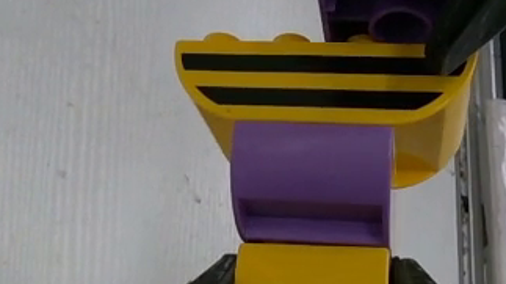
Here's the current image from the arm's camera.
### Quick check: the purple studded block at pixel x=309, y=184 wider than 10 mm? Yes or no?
Yes.

